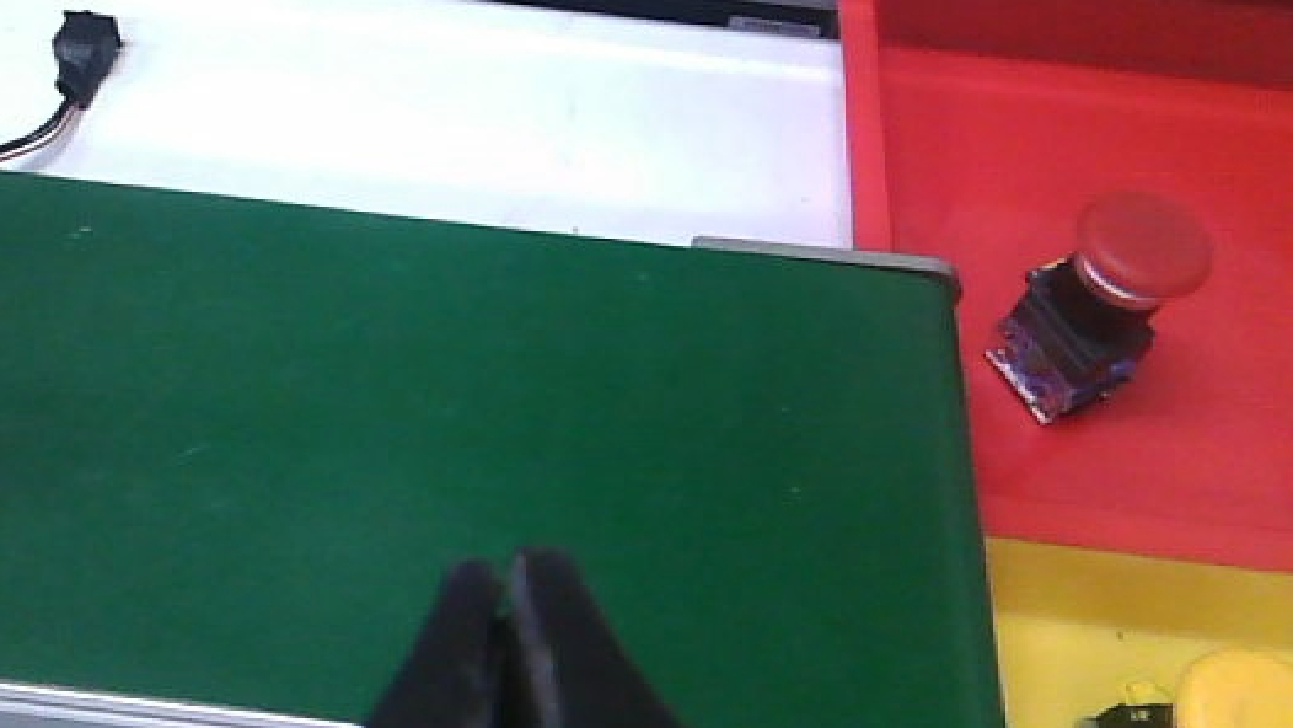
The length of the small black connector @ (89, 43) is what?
3.6 cm.

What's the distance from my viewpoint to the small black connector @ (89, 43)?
46.0 cm.

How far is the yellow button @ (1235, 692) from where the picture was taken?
27.7 cm.

